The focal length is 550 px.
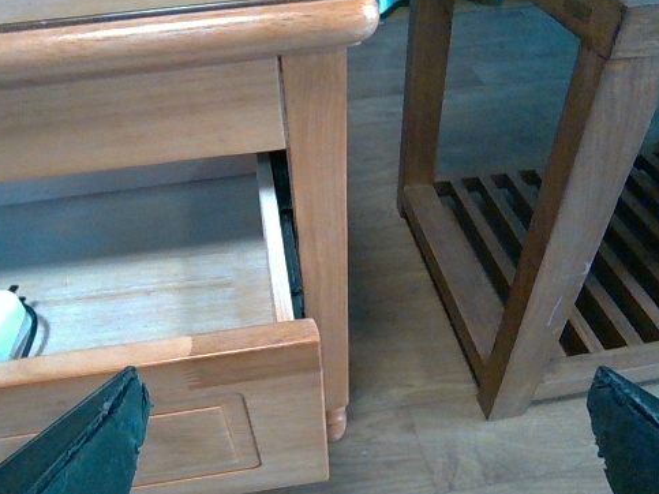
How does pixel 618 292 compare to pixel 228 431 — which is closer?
pixel 228 431

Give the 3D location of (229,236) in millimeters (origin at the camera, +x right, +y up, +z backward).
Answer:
(-82, 8, -444)

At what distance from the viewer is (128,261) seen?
42.7 cm

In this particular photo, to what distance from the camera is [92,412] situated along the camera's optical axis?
0.266 feet

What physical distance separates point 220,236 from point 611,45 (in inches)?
12.01

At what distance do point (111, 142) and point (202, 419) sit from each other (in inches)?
6.54

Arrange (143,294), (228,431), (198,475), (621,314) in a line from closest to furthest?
(228,431)
(198,475)
(143,294)
(621,314)

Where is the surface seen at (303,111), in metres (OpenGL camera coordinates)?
(-0.015, 0.079, -0.320)

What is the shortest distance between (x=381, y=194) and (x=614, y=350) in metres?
0.460

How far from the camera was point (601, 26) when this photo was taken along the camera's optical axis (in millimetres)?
344

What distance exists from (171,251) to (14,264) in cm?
12.7

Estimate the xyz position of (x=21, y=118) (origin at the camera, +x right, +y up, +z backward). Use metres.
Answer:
(-0.168, 0.070, -0.290)

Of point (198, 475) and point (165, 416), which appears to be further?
point (198, 475)

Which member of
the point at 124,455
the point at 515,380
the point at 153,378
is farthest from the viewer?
the point at 515,380

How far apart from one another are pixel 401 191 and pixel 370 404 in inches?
14.57

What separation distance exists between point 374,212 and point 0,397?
74.7 cm

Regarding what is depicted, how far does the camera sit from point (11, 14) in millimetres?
270

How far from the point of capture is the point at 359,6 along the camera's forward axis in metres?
0.281

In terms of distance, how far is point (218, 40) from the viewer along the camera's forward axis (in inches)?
10.77

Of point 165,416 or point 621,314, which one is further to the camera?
point 621,314

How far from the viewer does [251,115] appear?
31.6 cm

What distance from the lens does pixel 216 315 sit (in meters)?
0.382

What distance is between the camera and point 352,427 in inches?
25.16
